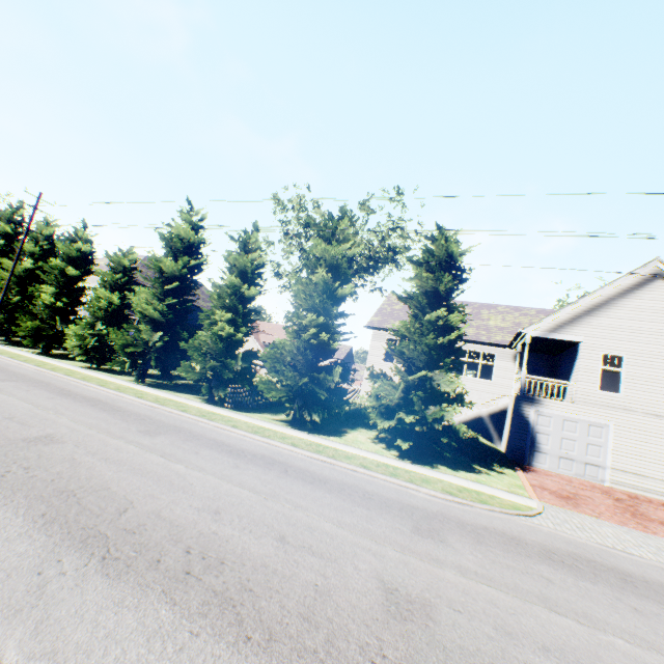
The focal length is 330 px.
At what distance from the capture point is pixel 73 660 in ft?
8.63

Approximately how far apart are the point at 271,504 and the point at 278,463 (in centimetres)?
310

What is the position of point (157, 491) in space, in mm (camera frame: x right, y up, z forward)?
(-3143, -2863, 5969)

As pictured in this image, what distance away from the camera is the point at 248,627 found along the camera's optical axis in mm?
3342

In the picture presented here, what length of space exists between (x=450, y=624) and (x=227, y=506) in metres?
3.85

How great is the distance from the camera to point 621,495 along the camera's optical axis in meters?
14.4

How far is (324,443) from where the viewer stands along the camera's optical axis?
13383 millimetres

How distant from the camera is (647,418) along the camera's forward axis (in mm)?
15578

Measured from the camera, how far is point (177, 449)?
8.73m

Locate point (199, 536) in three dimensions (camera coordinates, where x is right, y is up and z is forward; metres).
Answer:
(-1.91, -2.95, 4.79)

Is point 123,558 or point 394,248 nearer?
point 123,558

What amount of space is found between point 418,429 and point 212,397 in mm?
11630

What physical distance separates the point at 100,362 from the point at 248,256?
14.1 m

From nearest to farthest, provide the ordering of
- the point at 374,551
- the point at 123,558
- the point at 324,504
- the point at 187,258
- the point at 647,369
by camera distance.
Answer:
the point at 123,558 → the point at 374,551 → the point at 324,504 → the point at 647,369 → the point at 187,258

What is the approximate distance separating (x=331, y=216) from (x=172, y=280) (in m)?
11.3

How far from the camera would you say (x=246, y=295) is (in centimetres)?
1883

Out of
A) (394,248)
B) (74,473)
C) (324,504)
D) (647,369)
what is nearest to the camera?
(74,473)

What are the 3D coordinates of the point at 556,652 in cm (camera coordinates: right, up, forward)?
(269, -383, 398)

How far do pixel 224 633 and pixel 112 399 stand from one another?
13077mm

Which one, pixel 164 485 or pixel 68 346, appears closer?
pixel 164 485

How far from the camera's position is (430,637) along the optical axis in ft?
12.4

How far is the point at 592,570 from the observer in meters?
6.62
